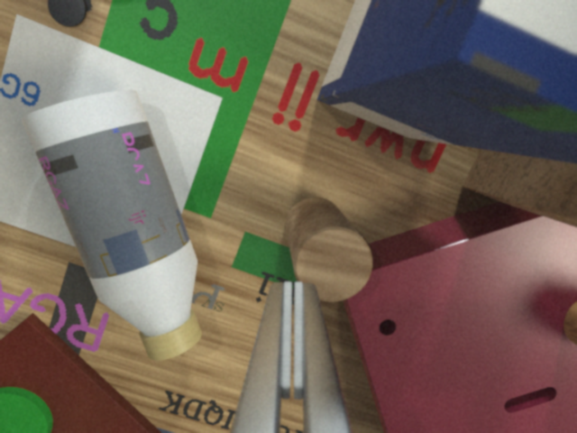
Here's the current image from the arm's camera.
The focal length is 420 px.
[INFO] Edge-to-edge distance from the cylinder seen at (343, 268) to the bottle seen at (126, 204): 4.9 centimetres
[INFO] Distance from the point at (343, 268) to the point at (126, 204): 9.9 centimetres
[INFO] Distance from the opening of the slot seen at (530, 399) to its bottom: 0.8 centimetres
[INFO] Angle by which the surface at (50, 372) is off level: 0 deg
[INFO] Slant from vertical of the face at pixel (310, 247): 90 deg
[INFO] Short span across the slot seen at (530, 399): 1.0 centimetres
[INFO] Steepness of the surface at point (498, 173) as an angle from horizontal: 77 deg
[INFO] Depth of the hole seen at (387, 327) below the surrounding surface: 1.4 centimetres
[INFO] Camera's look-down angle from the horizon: 76 deg
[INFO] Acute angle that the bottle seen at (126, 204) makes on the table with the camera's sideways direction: 74 deg
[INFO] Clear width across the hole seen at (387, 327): 0.9 centimetres
